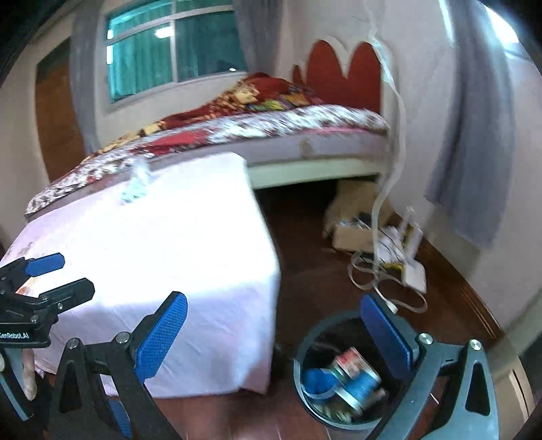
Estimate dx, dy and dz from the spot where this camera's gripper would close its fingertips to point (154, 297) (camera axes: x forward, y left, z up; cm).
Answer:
(8.0, 14.2, -3.9)

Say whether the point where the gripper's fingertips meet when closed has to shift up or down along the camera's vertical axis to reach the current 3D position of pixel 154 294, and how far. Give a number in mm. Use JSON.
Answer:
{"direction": "down", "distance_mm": 35}

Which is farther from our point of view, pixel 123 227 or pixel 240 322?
pixel 123 227

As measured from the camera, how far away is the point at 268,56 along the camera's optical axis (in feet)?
5.016

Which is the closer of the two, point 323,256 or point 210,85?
point 323,256

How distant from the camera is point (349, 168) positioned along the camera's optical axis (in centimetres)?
87.1

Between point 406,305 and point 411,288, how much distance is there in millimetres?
81

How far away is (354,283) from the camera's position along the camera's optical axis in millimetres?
729

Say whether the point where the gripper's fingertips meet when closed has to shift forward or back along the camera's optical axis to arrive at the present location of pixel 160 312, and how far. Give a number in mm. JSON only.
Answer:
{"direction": "back", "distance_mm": 45}

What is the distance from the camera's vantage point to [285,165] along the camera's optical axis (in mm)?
786

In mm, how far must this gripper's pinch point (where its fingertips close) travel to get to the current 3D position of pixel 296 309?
582

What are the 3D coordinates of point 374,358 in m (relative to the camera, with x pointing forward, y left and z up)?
(0.391, -0.242, -0.300)

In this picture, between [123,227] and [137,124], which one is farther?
[137,124]

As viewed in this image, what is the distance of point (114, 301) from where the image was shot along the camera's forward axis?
0.199 m

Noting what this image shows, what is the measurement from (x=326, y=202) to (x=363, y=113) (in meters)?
0.576

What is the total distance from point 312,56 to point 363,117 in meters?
0.997

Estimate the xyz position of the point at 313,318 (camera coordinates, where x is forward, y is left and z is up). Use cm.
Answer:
(63.0, -13.1, -27.7)

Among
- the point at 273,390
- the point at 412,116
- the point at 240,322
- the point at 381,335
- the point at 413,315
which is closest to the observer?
the point at 381,335

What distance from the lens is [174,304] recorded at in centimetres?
9.3

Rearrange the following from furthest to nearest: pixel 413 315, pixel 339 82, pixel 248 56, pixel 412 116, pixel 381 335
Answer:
pixel 248 56
pixel 339 82
pixel 412 116
pixel 413 315
pixel 381 335

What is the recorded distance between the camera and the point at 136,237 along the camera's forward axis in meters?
0.294

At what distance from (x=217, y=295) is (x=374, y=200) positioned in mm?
989

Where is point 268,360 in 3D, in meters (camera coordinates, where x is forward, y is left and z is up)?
(0.348, 0.010, -0.244)

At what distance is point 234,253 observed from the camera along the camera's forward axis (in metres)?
0.241

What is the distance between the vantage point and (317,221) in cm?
106.7

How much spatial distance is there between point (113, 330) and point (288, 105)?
1519 mm

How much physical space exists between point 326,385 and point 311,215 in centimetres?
88.8
